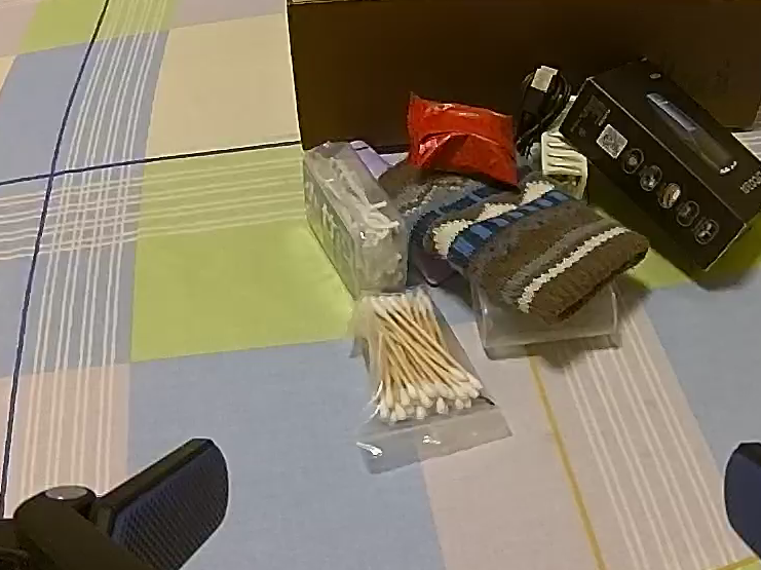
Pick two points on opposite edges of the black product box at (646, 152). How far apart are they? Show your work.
True span ≈ 12.5 cm
Endpoints: (580, 93), (737, 235)
Apparent span = sqrt((737 - 580)^2 + (235 - 93)^2) = 212 px
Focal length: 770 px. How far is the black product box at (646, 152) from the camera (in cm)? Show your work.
Distance from the camera = focal length * true span / apparent span = 770 * 12.5 / 212 = 45.4 cm
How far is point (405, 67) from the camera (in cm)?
47.5
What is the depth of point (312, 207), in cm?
44.9
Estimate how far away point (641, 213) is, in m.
0.50
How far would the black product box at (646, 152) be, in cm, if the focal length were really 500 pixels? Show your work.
Distance from the camera = focal length * true span / apparent span = 500 * 12.5 / 212 = 29.5 cm
